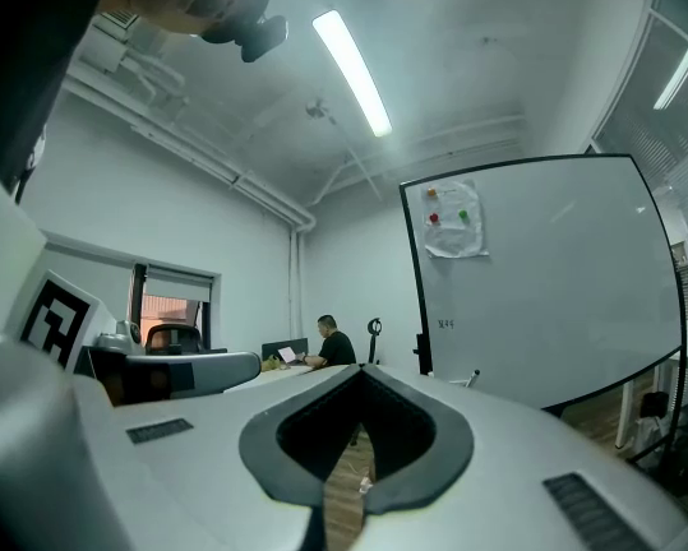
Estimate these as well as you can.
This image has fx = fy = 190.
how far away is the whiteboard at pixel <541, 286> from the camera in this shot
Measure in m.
Roughly 0.423 m from the viewpoint.

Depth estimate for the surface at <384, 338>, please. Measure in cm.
The camera is 247.1 cm from the surface at <384, 338>.

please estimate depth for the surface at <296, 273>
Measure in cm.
The surface at <296, 273> sits about 305.0 cm away.

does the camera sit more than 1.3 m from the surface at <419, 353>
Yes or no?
No

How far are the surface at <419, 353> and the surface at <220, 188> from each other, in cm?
About 275.8 cm.

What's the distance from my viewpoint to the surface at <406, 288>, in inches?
97.6 in from the camera.

